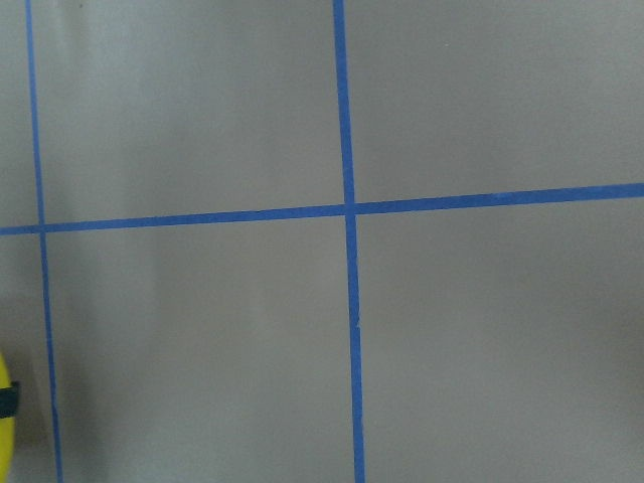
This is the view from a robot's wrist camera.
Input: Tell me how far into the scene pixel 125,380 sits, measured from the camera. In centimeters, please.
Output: 53.1 cm
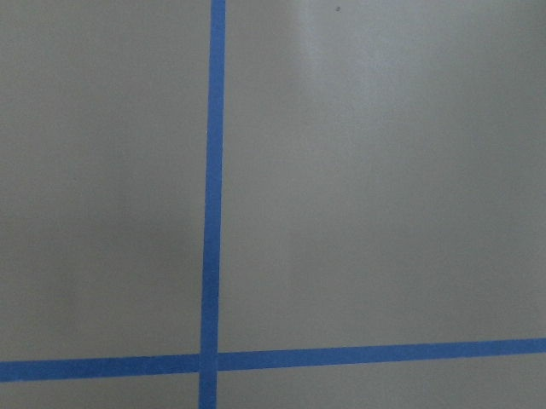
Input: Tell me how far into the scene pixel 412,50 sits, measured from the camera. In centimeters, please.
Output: 30.7 cm
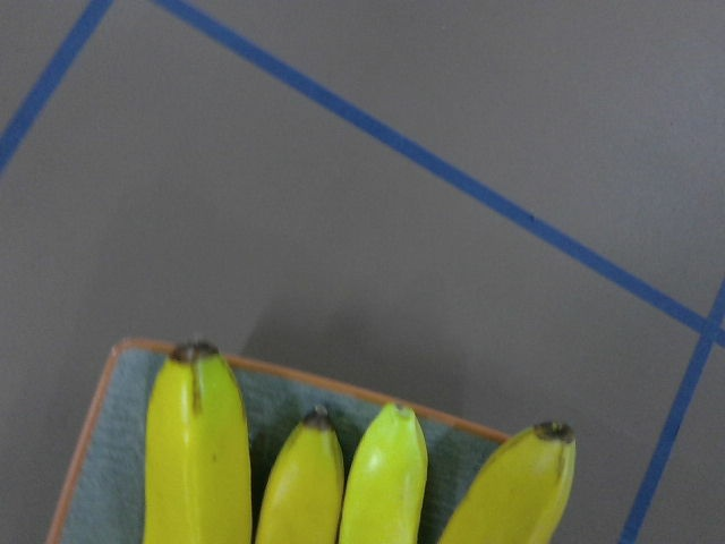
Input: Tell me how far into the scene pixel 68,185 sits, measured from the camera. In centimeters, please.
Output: 27.3 cm
